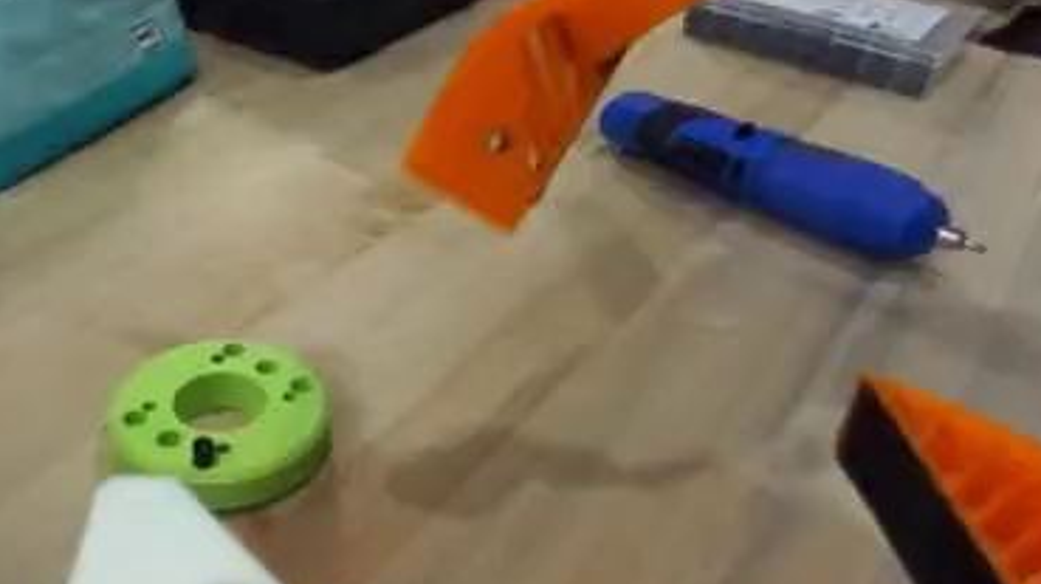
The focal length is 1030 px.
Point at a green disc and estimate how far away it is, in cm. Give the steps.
Pixel: (218, 410)
Edges: (108, 426), (328, 426)
Size in the image = 328 - 108 = 220 px
True size: about 8.6 cm
Depth = focal length * true size / size in the image = 1030 * 8.6 / 220 = 40.3 cm
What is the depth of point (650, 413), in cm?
44.9
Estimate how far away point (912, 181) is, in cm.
53.4
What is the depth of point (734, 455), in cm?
43.0
